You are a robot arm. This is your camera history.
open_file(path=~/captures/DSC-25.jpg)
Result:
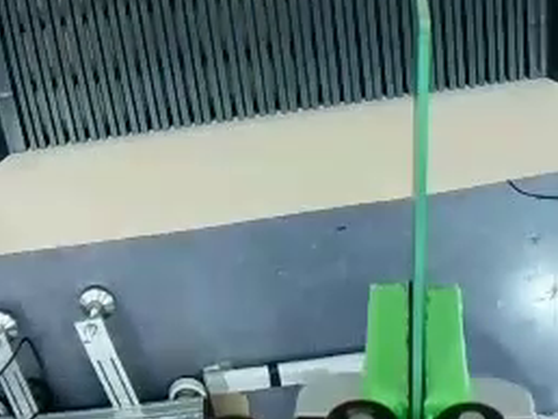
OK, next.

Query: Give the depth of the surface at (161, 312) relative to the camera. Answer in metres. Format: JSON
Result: {"answer_m": 1.72}
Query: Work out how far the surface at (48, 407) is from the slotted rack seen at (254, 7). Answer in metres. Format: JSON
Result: {"answer_m": 1.52}
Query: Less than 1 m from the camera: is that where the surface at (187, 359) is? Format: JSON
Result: {"answer": false}
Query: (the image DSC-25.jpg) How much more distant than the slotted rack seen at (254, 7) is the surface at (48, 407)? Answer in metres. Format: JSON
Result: {"answer_m": 1.27}
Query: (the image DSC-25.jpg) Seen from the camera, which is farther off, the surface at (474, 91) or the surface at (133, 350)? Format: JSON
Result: {"answer": "surface at (133, 350)"}
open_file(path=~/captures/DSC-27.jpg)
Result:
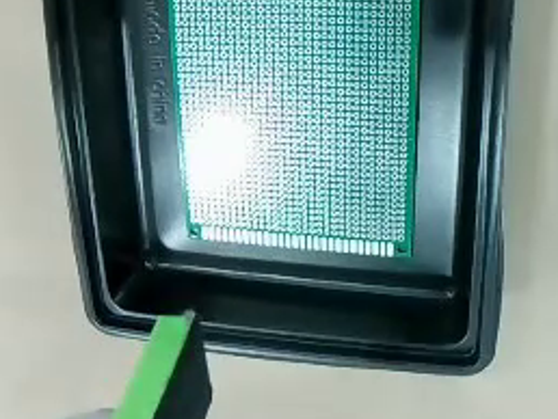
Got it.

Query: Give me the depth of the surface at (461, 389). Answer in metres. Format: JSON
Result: {"answer_m": 0.28}
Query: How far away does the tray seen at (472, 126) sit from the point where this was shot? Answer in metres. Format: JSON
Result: {"answer_m": 0.22}
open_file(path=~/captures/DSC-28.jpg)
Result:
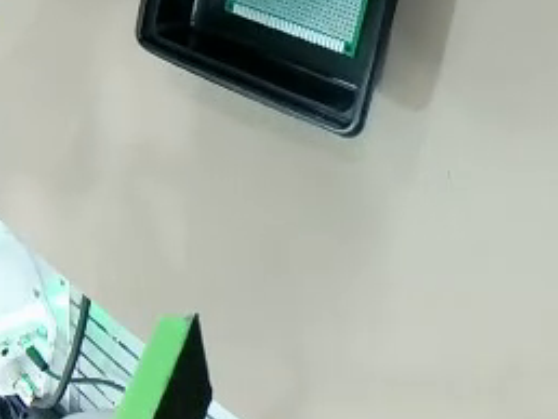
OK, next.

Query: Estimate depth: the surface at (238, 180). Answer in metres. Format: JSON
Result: {"answer_m": 0.43}
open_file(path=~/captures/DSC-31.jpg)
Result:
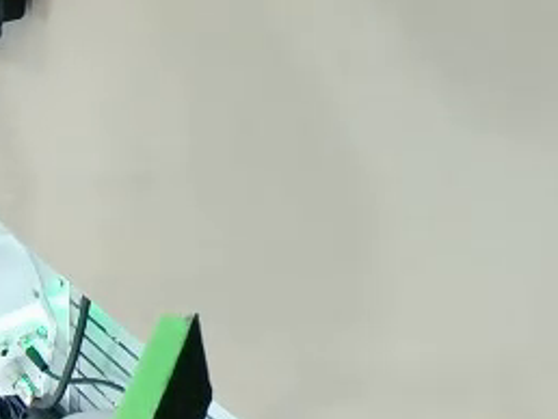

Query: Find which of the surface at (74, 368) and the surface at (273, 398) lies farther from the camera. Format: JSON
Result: {"answer": "surface at (74, 368)"}
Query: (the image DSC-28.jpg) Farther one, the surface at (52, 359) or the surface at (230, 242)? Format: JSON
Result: {"answer": "surface at (52, 359)"}
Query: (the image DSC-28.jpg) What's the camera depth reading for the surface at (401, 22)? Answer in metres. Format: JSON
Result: {"answer_m": 0.33}
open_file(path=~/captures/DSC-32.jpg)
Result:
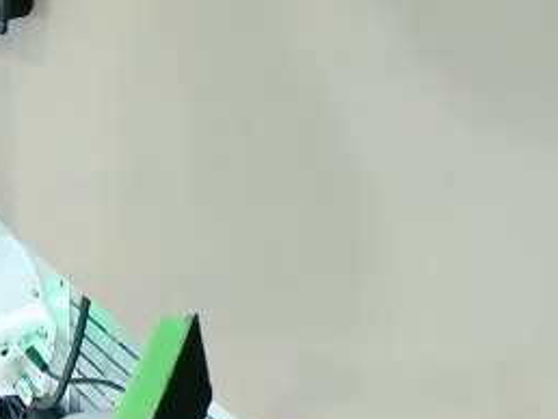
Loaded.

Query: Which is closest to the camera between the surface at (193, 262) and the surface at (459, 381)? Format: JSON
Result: {"answer": "surface at (459, 381)"}
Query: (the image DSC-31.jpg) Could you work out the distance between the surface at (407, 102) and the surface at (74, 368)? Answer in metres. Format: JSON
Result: {"answer_m": 0.60}
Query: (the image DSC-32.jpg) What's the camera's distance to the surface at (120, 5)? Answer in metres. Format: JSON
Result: {"answer_m": 0.48}
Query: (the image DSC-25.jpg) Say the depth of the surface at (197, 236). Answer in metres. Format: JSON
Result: {"answer_m": 1.64}
